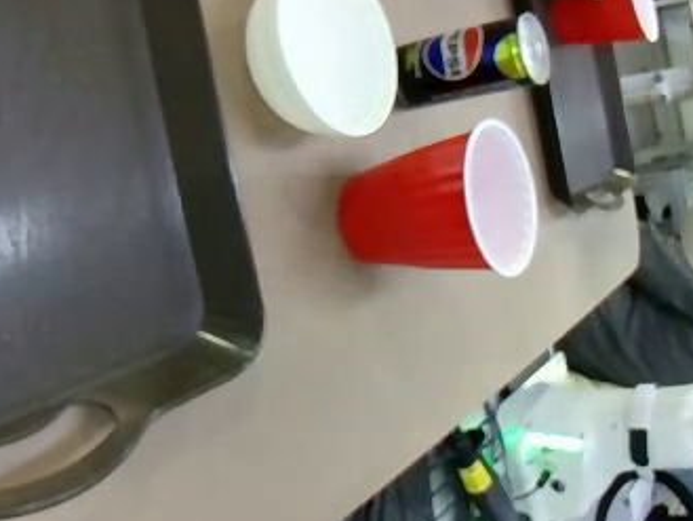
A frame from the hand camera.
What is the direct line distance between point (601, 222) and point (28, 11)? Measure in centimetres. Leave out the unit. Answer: 77.6
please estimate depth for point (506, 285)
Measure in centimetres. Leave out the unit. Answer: 70.6
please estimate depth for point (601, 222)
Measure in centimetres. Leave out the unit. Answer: 94.3
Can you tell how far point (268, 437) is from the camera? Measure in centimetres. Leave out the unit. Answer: 45.2
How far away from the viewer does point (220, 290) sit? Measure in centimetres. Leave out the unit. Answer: 41.3
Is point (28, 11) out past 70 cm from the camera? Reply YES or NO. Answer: NO
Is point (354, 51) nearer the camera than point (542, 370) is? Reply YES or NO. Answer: YES
